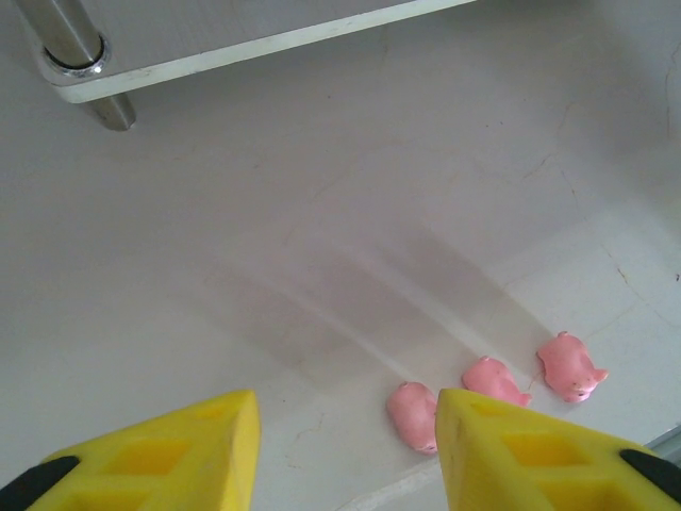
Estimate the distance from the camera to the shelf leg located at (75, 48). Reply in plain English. Somewhere near 19.9 centimetres.
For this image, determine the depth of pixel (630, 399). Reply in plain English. 30.8 centimetres.
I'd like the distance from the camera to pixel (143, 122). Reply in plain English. Depth: 27.8 centimetres.
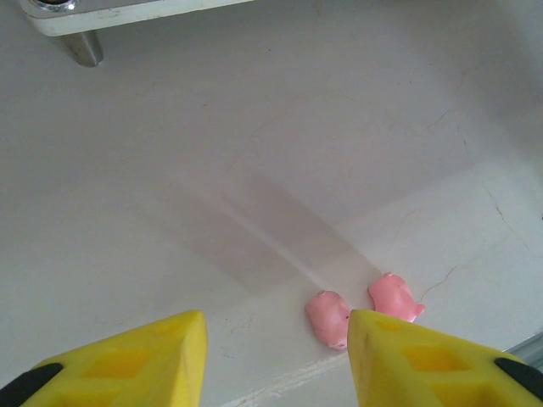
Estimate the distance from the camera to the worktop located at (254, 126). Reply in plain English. Somewhere near 27.7 centimetres.
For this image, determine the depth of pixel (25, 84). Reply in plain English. 24.0 centimetres.
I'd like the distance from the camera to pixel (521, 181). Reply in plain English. Depth: 33.6 centimetres.
